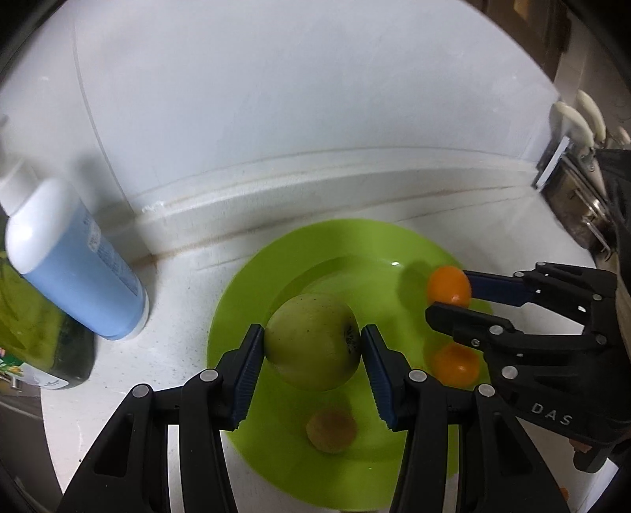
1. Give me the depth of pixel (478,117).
20.3 centimeters
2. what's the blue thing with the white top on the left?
a bottle
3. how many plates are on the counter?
just one
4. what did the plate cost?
Can't tell the plate's price from a photo.
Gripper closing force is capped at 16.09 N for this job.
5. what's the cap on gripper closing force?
It's capped at 16.09 N.
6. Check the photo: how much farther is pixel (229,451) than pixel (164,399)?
5.2 centimeters
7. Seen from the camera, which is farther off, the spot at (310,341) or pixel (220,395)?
the spot at (310,341)
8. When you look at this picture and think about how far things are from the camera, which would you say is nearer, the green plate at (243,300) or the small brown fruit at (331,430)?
the small brown fruit
